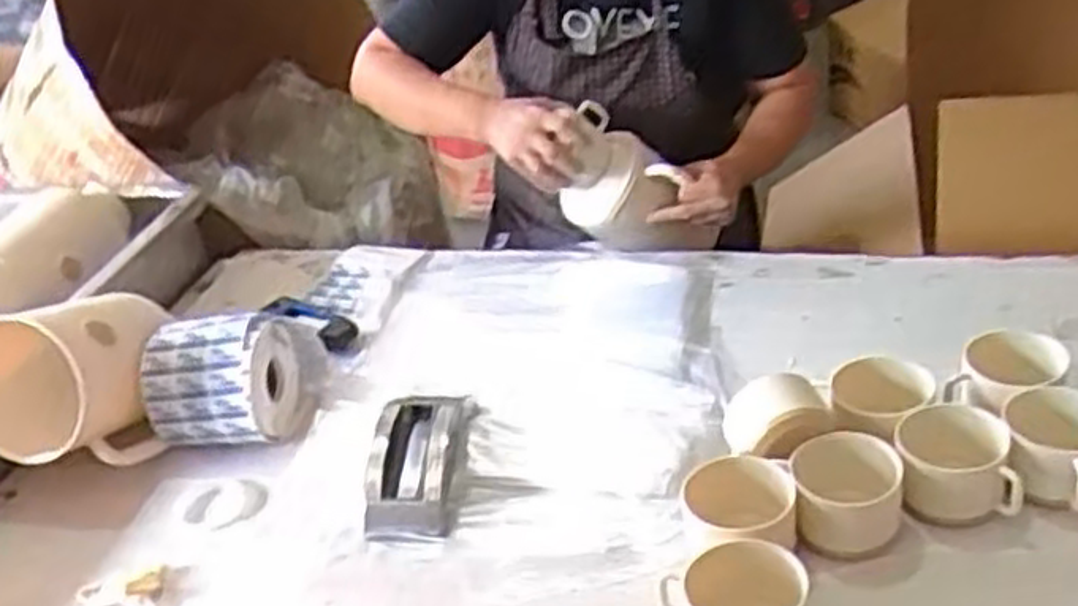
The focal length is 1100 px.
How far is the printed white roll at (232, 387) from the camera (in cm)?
110.9
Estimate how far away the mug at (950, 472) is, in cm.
90.4
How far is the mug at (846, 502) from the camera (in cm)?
89.1
